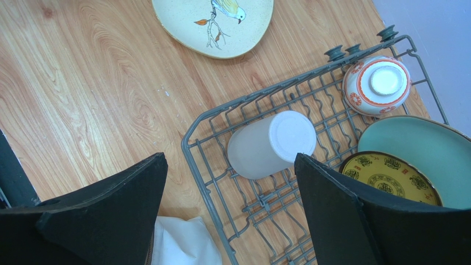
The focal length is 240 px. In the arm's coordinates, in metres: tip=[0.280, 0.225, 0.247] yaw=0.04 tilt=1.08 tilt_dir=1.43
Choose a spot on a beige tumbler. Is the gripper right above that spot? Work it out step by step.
Beige tumbler: at (271, 144)
Where the gripper would land: (186, 166)
Gap right in the picture ≈ 0.073 m
Gap up in the picture ≈ 0.020 m
Picture right, in the arm's axes = (cos(yaw), sin(yaw)) = (cos(0.04), sin(0.04)) = (0.999, 0.040)
Picture up, in the arm's axes = (-sin(yaw), cos(yaw)) = (-0.040, 0.999)
Move = gap right * picture right + gap up * picture up = 0.073 * (0.999, 0.040) + 0.020 * (-0.040, 0.999) = (0.072, 0.023) m
Goal = tip + move = (0.280, 0.225) + (0.072, 0.023) = (0.352, 0.248) m
Length of the move = sqrt(0.072^2 + 0.023^2) = 0.076 m
Lined up (within 0.02 m)? 0.076 >= 0.02, so no
